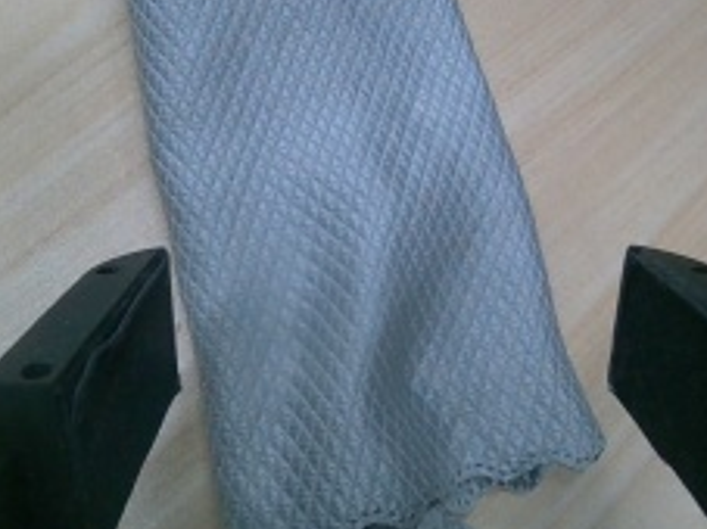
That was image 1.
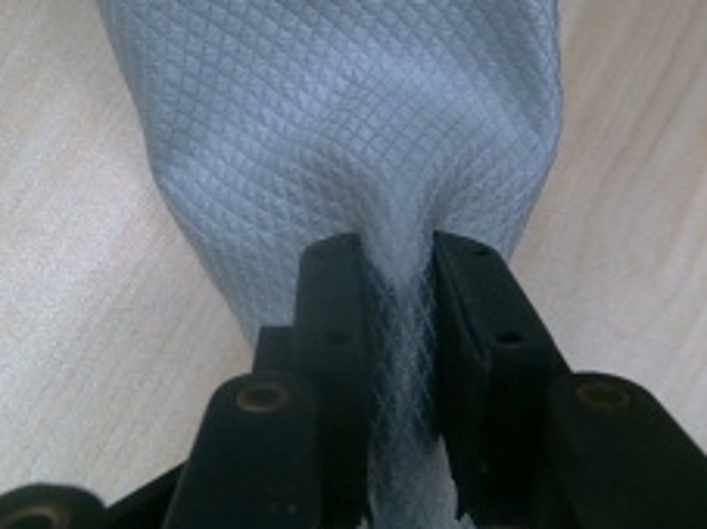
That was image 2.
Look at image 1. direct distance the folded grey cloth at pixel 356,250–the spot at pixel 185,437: 5 centimetres
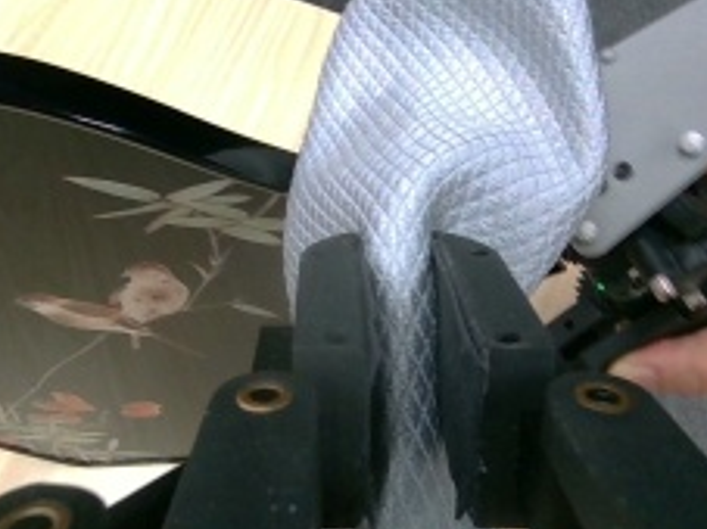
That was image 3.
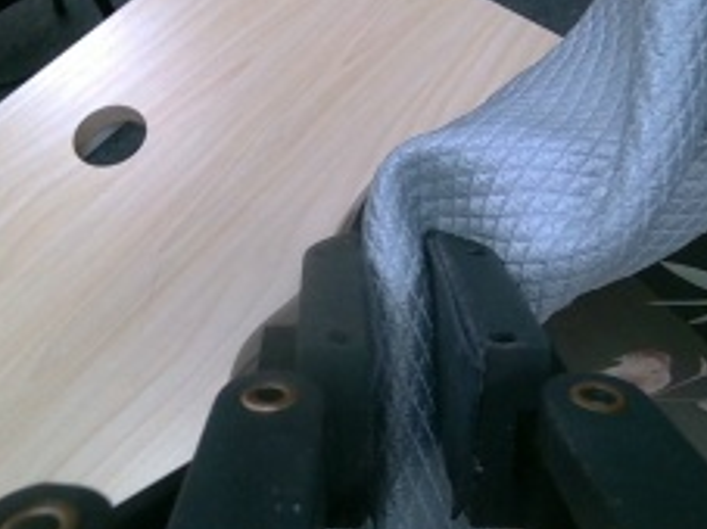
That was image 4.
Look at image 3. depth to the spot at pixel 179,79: 42 centimetres
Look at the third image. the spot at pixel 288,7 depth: 45 centimetres
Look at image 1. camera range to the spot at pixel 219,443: 12 centimetres
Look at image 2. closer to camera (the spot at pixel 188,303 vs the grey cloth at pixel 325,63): the grey cloth at pixel 325,63
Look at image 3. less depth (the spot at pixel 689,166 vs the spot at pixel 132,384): the spot at pixel 689,166
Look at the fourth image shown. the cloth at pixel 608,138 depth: 10 centimetres
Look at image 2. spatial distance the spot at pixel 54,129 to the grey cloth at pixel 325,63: 6 centimetres
